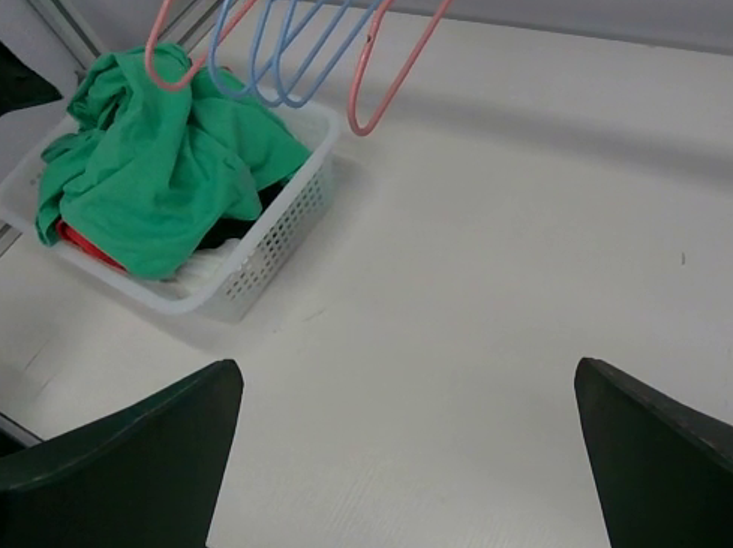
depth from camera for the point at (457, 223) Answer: About 61.8 centimeters from the camera.
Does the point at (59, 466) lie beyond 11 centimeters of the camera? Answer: No
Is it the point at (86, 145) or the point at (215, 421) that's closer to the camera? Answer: The point at (215, 421).
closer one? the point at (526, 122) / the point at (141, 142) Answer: Looks like the point at (141, 142).
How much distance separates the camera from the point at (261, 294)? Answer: Looks like 63.8 centimeters.
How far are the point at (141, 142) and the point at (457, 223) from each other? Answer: They're about 31.5 centimeters apart.
